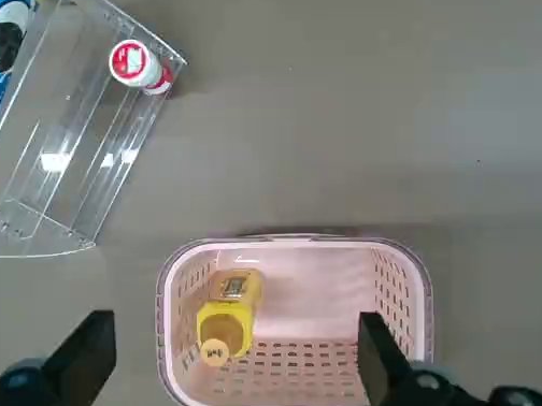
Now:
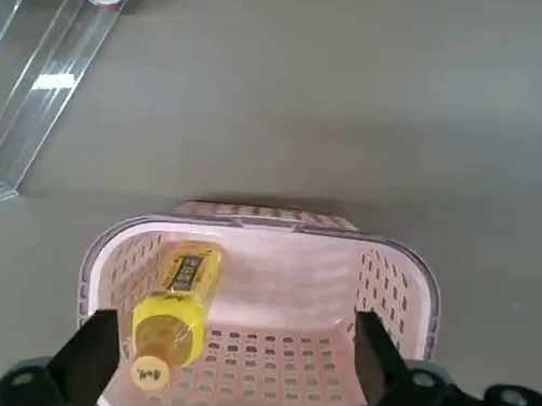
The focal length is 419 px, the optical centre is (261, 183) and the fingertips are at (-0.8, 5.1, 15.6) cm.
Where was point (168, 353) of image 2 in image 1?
[226, 339]
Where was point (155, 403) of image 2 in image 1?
[218, 394]
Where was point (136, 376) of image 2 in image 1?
[204, 355]
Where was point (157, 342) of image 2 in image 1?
[217, 331]
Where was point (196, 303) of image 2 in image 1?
[244, 307]
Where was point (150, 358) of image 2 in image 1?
[213, 340]
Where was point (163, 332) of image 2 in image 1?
[222, 325]
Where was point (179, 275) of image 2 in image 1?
[228, 289]
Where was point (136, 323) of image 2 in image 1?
[199, 322]
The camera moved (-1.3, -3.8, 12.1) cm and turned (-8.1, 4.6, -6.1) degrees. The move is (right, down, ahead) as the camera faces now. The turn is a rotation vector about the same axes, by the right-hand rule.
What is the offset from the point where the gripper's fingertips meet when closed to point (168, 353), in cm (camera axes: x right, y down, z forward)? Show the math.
Match in image 1: (226, 339)
Lens distortion: small
Without the rotation = (226, 339) rotated by (8.1, -4.6, 6.1) degrees = (181, 270)
Shift in y = 270 - 353 = -83 px
Pixels from centre = 270 - 183 = 87 px
Depth = (focal length · move down - pixels from centre · move ahead) / shift = (419 · (-3.8) - 87 · 12.1) / (-83) = (-1592.2 - 1052.7) / (-83) = -2644.9 / (-83) = 31.9 cm
Right of the camera ≈ -7.1 cm
Down from the camera ≈ 13.1 cm
From the fingertips = (right, down, depth) - fingertips = (-7.1, 13.1, 31.9) - (-0.8, 5.1, 15.6) = (-6.3, 8.0, 16.3) cm
Would the fingertips close on that exact spot? no
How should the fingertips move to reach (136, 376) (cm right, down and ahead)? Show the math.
Match in image 1: (204, 355)
Lens distortion: small
Without the rotation = (204, 355) rotated by (8.1, -4.6, 6.1) degrees = (158, 283)
Shift in y = 283 - 376 = -93 px
Pixels from centre = 283 - 183 = 100 px
Depth = (focal length · move down - pixels from centre · move ahead) / shift = (419 · (-3.8) - 100 · 12.1) / (-93) = (-1592.2 - 1210) / (-93) = -2802.2 / (-93) = 30.1 cm
Right of the camera ≈ -9.1 cm
Down from the camera ≈ 14.1 cm
From the fingertips = (right, down, depth) - fingertips = (-9.1, 14.1, 30.1) - (-0.8, 5.1, 15.6) = (-8.3, 9.0, 14.5) cm
Would the fingertips close on that exact spot? no
